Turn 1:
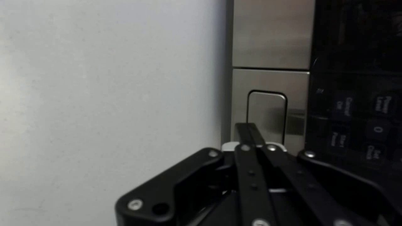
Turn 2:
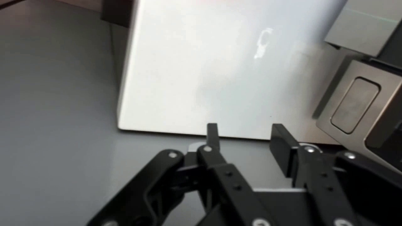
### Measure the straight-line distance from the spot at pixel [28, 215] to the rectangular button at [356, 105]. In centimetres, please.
Close to 33.4 cm.

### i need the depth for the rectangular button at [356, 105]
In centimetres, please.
The rectangular button at [356, 105] sits about 27.5 cm away.

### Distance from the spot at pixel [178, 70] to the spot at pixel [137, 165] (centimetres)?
Straight line: 10.4 cm.

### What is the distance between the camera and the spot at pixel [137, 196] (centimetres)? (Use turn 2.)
It's roughly 8.9 cm from the lens.

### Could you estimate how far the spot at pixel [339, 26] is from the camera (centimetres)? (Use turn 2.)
Roughly 24.8 cm from the viewpoint.

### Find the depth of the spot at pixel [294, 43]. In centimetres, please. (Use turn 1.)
I'd estimate 16.1 cm.

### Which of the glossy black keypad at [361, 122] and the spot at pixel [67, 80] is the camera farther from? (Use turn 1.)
The glossy black keypad at [361, 122], by depth.

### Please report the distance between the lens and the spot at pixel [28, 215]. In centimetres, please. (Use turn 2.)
It's roughly 15.8 cm from the lens.

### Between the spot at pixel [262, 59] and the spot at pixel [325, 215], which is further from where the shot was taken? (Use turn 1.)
The spot at pixel [262, 59], by depth.

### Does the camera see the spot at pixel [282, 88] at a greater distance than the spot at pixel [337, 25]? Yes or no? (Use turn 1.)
Yes.

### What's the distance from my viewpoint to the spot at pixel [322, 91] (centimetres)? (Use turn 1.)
Somewhere near 15.6 cm.

